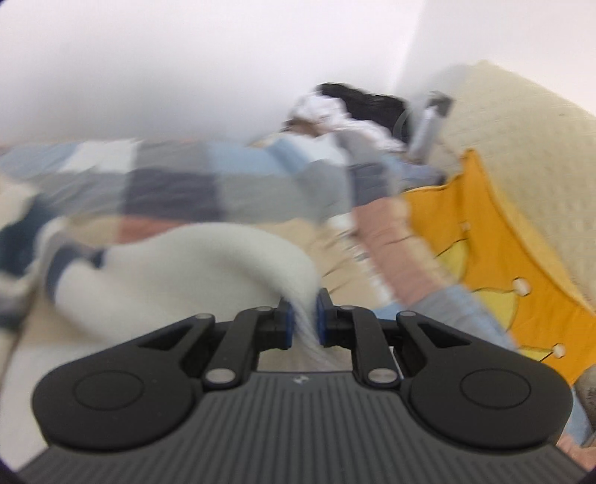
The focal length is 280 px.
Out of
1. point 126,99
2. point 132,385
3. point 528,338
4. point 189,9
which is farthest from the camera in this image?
point 126,99

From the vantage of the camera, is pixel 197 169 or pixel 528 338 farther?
pixel 197 169

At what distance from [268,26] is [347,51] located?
1.270 feet

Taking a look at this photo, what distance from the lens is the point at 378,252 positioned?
492mm

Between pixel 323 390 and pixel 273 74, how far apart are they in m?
1.271

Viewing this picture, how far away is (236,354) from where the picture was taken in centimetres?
6.7

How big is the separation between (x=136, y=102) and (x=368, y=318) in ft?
4.163

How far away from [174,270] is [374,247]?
0.394 metres

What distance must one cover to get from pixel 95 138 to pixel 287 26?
0.974 m

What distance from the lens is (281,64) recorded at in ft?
3.494

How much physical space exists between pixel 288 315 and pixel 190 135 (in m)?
1.246

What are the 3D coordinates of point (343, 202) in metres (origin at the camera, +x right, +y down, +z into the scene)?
(0.084, -0.066, 0.575)

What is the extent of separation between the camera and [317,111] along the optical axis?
1041mm

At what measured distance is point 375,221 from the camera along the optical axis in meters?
0.538

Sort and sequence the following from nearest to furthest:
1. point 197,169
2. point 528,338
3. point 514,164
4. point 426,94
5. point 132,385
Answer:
point 132,385 < point 528,338 < point 197,169 < point 514,164 < point 426,94

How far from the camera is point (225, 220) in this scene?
469mm

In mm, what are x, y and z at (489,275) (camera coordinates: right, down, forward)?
(347, 77, 438)

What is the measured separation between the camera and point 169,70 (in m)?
0.922

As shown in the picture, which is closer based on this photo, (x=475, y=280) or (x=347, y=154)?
(x=475, y=280)

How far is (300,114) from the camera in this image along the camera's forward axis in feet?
3.612

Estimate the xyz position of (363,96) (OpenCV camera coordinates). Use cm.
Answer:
(27.0, -61.0, 112.6)

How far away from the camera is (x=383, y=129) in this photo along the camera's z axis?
41.60 inches

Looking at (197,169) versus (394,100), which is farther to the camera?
(394,100)
